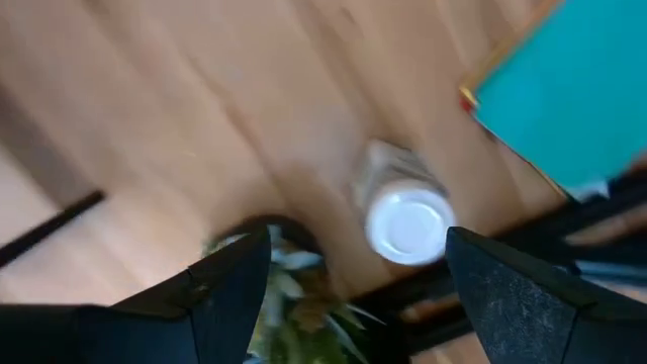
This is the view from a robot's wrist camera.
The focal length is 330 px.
(1) Counting objects from the left edge of the photo, would the teal square be counted before the plant?
Solution: no
(2) To shift a zoomed-in viewing window from the white lid over to the plant, would the window move right or left?
Solution: left
(3) After turning the image 90 degrees counterclockwise, is the teal square above or below the white lid?
Solution: above
(4) If this photo were flipped upside down, would the teal square appear below the plant?
Solution: yes
